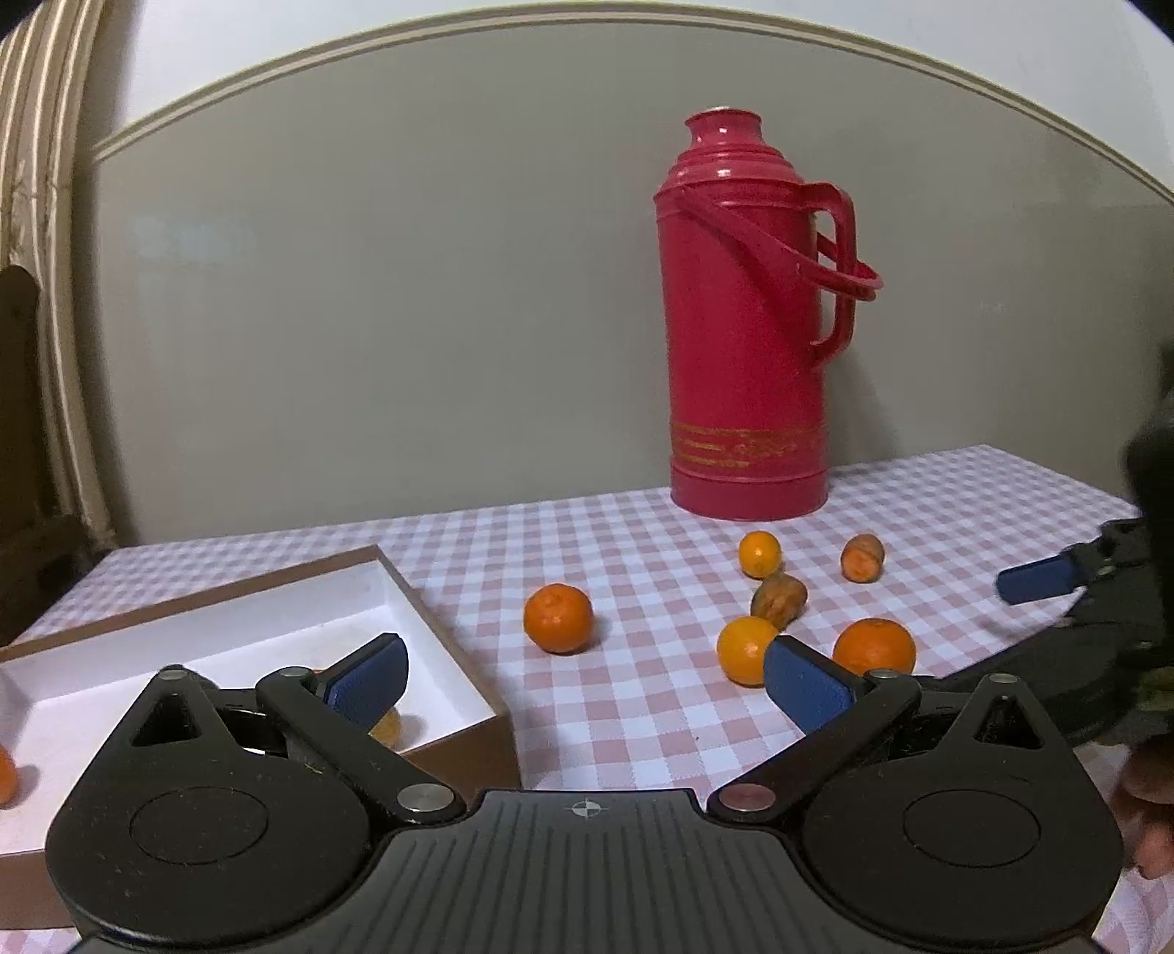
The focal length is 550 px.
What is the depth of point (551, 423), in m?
0.570
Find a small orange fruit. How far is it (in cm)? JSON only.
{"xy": [556, 617], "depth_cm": 29.0}
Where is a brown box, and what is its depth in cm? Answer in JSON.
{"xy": [279, 604], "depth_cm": 32.0}
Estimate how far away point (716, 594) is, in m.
0.350
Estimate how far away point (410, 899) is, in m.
0.042
